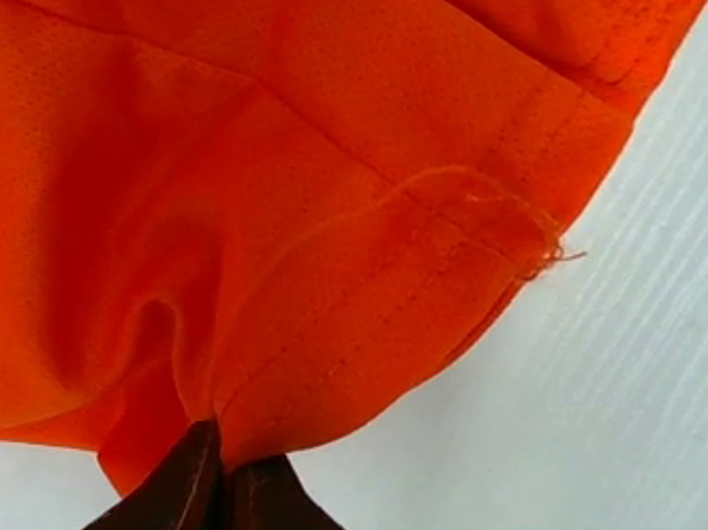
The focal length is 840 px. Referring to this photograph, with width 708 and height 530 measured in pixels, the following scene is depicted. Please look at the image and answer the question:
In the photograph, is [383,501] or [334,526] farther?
[383,501]

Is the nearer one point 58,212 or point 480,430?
point 58,212

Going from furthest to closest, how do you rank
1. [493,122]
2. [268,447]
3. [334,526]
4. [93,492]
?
[93,492]
[493,122]
[268,447]
[334,526]

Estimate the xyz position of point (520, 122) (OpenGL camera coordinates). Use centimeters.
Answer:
(2.9, 2.5, -15.5)

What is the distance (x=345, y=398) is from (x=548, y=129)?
0.198ft

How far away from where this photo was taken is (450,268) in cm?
15.8

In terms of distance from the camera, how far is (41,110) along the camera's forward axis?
143mm

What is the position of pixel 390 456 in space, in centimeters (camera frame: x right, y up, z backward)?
(0.8, -4.3, -18.7)

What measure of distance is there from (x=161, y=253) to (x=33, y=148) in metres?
0.029

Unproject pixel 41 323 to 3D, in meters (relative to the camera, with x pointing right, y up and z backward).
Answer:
(-0.059, -0.011, -0.152)

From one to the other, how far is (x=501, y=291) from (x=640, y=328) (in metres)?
0.038

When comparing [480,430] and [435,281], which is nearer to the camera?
[435,281]

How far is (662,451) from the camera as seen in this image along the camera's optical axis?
19.7 centimetres

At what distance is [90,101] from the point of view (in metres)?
0.146

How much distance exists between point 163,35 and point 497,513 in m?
0.129

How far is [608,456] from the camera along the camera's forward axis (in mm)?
195

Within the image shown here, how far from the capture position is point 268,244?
150 millimetres

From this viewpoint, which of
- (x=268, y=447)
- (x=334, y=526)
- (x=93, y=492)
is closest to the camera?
(x=334, y=526)

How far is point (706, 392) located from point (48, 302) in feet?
0.471

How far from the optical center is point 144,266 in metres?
0.154

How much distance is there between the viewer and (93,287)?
0.155 metres

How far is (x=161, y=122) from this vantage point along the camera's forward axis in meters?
0.151
